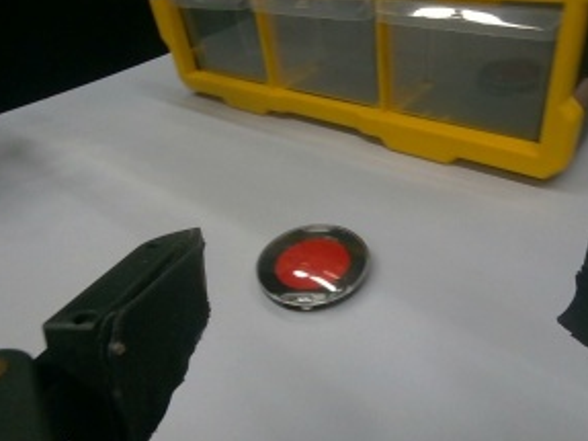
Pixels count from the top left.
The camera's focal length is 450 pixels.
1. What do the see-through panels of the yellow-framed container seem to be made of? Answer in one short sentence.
They seem to be made of clear plastic.
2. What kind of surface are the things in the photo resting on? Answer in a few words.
A plain white, flat surface
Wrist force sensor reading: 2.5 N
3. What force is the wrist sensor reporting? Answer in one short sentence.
The wrist force sensor reports 2.5 N.
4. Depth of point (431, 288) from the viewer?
It's about 22.1 cm away.
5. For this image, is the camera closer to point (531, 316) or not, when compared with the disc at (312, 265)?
Yes
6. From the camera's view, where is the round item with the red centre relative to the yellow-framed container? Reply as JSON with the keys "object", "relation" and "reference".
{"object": "round item with red centre", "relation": "in front of", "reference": "yellow-framed container"}
